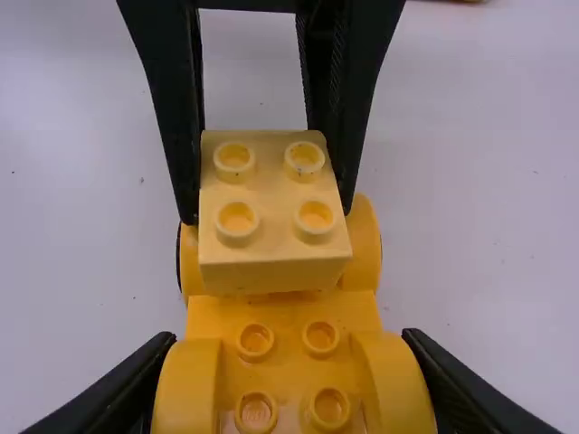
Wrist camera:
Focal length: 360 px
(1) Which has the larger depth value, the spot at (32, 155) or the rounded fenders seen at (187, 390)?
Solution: The spot at (32, 155)
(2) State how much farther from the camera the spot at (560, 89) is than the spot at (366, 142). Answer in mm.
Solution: 47 millimetres
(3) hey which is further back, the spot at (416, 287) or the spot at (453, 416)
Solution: The spot at (416, 287)
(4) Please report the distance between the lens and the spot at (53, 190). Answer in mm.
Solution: 142 millimetres
